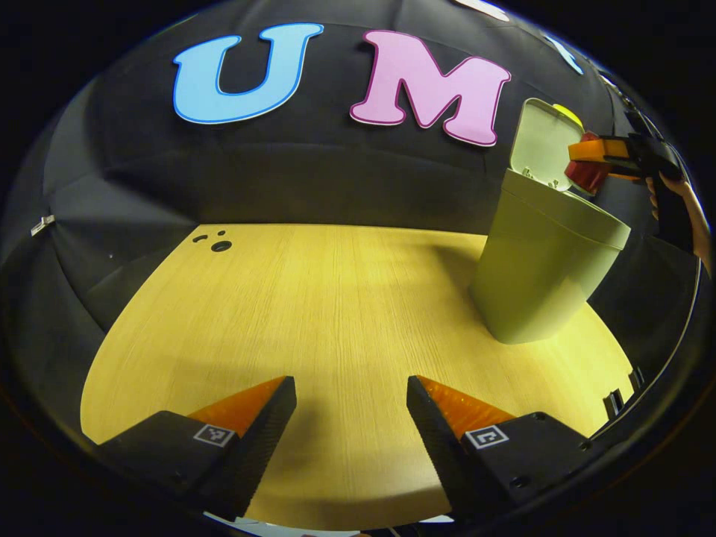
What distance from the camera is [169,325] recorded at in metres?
0.309

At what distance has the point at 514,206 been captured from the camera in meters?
0.311

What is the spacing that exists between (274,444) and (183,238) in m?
0.739

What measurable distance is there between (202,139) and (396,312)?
59.8 centimetres

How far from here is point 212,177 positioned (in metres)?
0.480

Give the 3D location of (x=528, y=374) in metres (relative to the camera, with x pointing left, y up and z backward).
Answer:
(-0.282, -0.197, -0.286)

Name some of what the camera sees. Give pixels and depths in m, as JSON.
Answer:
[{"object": "open bin", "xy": [541, 268], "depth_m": 0.264}, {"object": "tabletop", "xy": [324, 298], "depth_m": 0.422}]

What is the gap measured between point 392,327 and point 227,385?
0.881 feet

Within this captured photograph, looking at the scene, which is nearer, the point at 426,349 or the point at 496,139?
the point at 426,349

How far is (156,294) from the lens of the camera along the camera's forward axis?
361mm

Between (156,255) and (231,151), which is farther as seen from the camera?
(156,255)

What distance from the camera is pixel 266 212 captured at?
0.594m

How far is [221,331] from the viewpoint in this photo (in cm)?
32.5

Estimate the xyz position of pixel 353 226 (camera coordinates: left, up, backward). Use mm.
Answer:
(12, 138, -688)

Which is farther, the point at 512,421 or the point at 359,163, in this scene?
the point at 359,163

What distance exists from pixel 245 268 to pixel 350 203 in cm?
31.2

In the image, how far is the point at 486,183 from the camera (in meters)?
0.540

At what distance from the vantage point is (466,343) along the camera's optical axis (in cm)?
35.2
